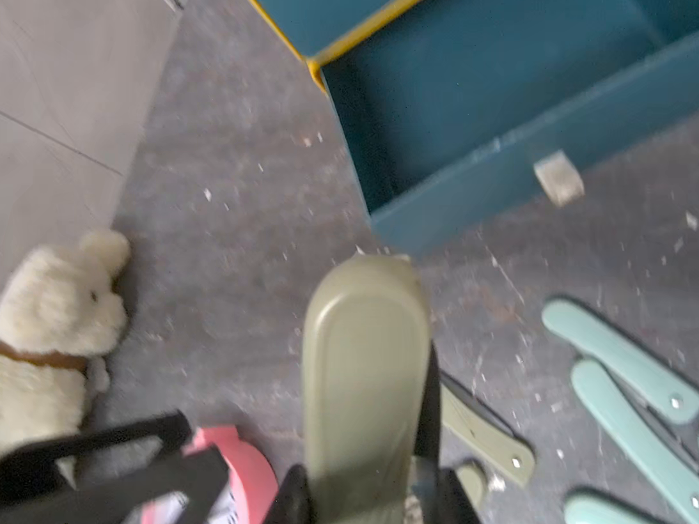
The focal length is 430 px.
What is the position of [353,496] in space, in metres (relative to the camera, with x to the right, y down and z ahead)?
(0.001, 0.042, 0.084)

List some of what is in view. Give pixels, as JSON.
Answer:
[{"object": "olive green fruit knife", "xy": [363, 374]}]

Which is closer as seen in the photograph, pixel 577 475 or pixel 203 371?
pixel 577 475

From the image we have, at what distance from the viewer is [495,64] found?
10.88 inches

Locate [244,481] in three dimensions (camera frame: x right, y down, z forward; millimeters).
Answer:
(-76, 151, 333)

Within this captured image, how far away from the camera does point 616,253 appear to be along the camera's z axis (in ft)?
0.93

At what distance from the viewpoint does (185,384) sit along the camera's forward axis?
0.43 metres

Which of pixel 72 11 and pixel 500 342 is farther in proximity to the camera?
pixel 72 11

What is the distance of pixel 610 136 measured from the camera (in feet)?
0.69

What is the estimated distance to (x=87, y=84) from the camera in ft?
1.92

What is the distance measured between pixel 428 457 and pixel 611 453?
0.771ft

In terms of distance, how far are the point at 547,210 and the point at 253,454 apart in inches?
11.57

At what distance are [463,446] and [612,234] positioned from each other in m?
0.17

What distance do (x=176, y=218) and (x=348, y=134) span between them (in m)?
0.31

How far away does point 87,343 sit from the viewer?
0.44m

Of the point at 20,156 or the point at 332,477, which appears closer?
the point at 332,477

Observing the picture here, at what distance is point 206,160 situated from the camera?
497 millimetres

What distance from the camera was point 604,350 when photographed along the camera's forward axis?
0.27m
